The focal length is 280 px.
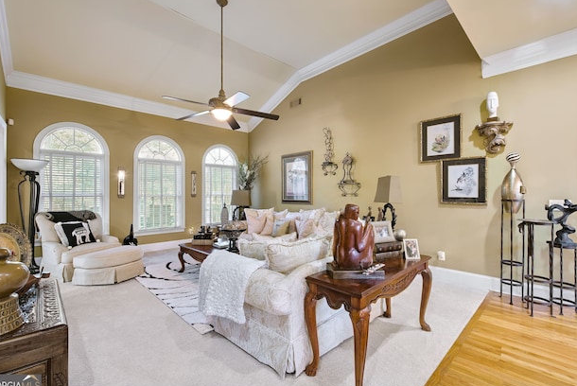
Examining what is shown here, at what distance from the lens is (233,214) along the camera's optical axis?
7.41 m

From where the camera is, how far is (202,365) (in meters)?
2.13

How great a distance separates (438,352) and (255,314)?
5.07ft

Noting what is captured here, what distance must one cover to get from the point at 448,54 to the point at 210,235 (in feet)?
15.0

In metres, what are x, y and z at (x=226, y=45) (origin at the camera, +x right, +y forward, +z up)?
(-1.15, 5.10, 2.71)

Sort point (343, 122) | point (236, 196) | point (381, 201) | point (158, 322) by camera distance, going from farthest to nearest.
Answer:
point (236, 196) > point (343, 122) > point (381, 201) > point (158, 322)

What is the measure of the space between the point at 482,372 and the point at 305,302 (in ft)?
4.67

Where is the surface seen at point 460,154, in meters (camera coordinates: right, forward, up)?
(2.40, 3.94, 0.54)

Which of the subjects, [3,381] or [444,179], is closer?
[3,381]

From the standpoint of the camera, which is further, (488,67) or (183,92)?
(183,92)

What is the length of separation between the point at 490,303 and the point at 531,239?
0.87 m

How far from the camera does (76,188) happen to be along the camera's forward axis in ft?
17.4

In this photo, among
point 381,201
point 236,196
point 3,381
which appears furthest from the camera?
point 236,196

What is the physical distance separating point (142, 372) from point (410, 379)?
6.39ft

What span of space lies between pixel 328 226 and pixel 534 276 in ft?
8.63

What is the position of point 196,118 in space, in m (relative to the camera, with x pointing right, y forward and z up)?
(-2.28, 6.79, 1.83)

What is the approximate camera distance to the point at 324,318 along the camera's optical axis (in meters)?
2.24

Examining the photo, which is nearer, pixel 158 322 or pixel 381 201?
pixel 158 322

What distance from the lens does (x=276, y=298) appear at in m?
1.91

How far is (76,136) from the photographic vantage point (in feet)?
17.3

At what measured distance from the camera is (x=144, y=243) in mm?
6068

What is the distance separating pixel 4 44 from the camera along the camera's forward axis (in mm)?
4026

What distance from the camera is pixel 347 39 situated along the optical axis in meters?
4.91
